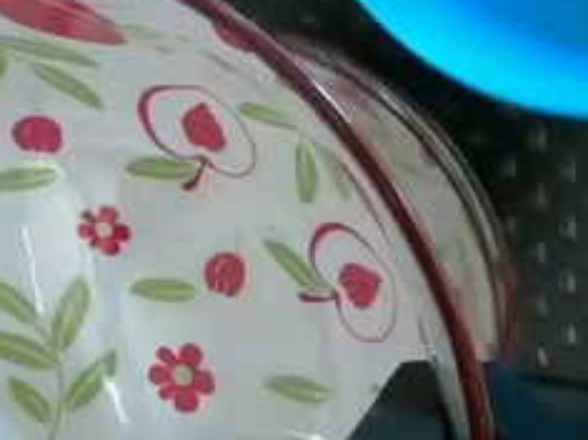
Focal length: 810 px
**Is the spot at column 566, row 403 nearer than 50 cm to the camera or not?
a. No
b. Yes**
b

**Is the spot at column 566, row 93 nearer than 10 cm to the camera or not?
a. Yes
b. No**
b

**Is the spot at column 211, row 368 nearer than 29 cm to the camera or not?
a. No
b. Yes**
b

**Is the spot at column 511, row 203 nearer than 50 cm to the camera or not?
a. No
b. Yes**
b

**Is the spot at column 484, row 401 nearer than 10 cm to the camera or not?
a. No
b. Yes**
b

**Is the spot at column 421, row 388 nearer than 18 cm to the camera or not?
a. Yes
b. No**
a

